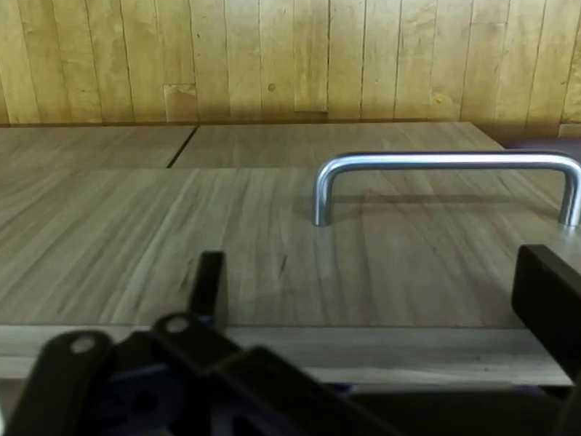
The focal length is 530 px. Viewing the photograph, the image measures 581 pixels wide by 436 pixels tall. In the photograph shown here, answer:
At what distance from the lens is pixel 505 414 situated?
0.093 m

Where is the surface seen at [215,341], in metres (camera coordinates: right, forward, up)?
(-0.015, 0.109, -0.025)

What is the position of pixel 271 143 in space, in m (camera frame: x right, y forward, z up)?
(-0.027, 0.757, 0.106)

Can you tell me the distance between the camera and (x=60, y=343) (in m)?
0.106

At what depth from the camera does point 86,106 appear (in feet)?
3.152

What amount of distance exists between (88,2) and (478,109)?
70.3 cm

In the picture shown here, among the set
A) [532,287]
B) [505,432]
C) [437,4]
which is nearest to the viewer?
[505,432]

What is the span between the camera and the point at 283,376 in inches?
3.62

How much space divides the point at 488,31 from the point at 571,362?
89.1 centimetres

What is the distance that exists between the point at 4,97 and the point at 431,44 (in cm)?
76.6

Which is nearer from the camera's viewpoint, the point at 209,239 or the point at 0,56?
the point at 209,239

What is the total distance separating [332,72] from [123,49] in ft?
1.212

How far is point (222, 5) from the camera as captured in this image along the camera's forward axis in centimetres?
89.7

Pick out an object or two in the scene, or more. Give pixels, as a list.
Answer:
- metal bar handle (450, 161)

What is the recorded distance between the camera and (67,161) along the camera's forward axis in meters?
0.660

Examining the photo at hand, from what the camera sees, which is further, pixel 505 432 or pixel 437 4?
pixel 437 4

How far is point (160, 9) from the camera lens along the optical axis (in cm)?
90.0

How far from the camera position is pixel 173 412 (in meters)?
0.118
